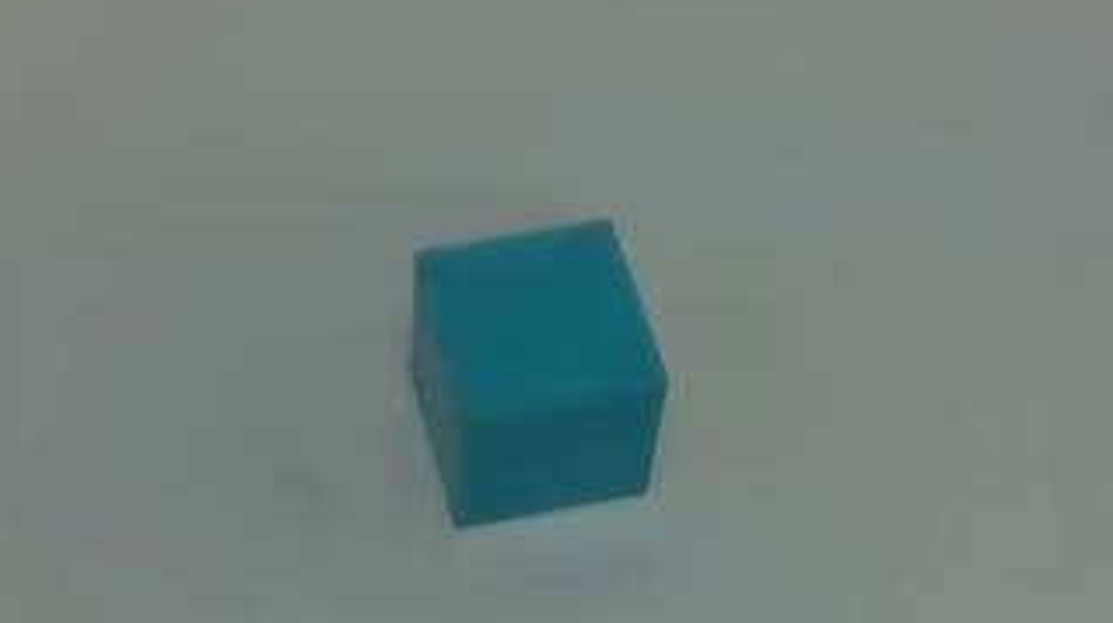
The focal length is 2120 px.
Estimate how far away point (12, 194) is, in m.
0.466
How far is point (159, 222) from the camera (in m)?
0.465
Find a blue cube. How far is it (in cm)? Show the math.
Position in the image: (533, 369)
Edge pixels: (514, 236), (563, 508)
Span in the image = √((563 − 514)² + (508 − 236)²) = 276 px
Actual span ≈ 5.5 cm
Depth = focal length × actual span ÷ span in the image = 2120 × 5.5 ÷ 276 = 42.2 cm
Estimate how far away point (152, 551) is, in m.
0.418
